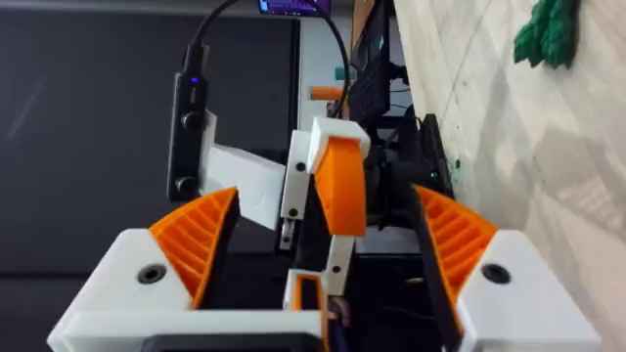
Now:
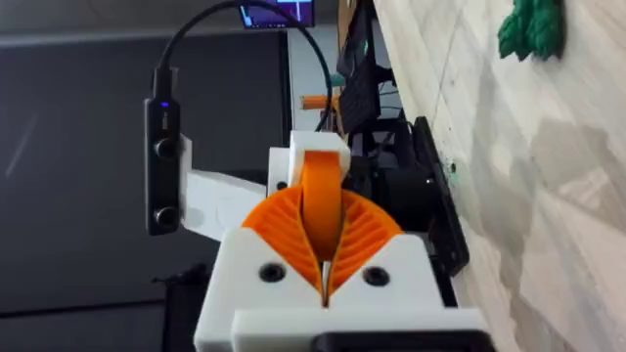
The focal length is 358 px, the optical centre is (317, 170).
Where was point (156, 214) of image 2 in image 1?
[178, 182]
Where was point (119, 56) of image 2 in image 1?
[132, 29]
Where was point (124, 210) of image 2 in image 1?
[125, 183]
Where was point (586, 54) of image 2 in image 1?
[594, 66]
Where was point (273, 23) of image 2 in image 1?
[289, 11]
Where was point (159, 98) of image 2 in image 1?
[190, 73]
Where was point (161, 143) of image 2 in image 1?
[189, 116]
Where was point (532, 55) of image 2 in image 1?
[543, 63]
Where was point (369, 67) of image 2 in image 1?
[382, 63]
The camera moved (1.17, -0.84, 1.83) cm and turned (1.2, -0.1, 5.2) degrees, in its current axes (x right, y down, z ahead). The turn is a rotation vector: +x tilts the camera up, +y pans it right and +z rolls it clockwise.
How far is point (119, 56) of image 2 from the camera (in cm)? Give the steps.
Match in image 1: (132, 29)
Lens distortion: small
With the camera's turn undone = (132, 29) rotated by (-1.2, 0.1, -5.2) degrees = (123, 55)
Shift in x = 123 - 119 = 4 px, too small to triangulate
Depth: about 237.3 cm
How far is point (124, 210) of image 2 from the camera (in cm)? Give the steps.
Match in image 1: (125, 183)
Lens distortion: small
With the camera's turn undone = (125, 183) rotated by (-1.2, 0.1, -5.2) degrees = (128, 208)
Shift in x = 128 - 124 = 4 px, too small to triangulate
Depth: about 208.4 cm
